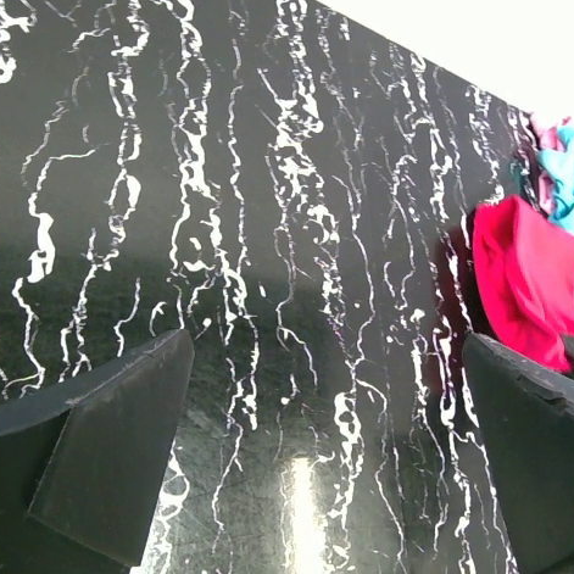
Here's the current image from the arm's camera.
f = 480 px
1. What lateral offset separates the red cloth located at (525, 257) from the gripper's fingertips in mm?
Right by 210 mm.
2. Along the gripper's pointing direction, how far is the fingertip plane from the red cloth located at (525, 257) in mm?
Roughly 280 mm.
